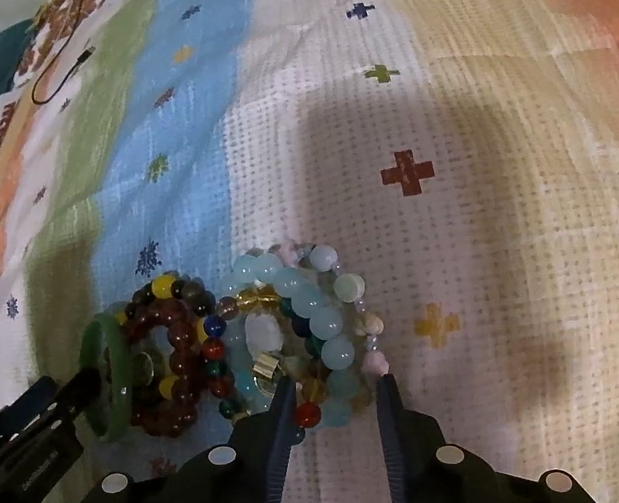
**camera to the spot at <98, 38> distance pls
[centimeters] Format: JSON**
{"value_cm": 34.3}

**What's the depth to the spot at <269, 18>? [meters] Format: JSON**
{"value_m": 0.210}

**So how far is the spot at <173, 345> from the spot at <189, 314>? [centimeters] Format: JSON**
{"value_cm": 1.6}

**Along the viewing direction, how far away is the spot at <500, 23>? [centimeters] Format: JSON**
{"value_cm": 14.0}

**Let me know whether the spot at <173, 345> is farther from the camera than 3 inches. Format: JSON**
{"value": true}

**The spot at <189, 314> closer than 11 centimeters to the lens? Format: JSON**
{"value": false}

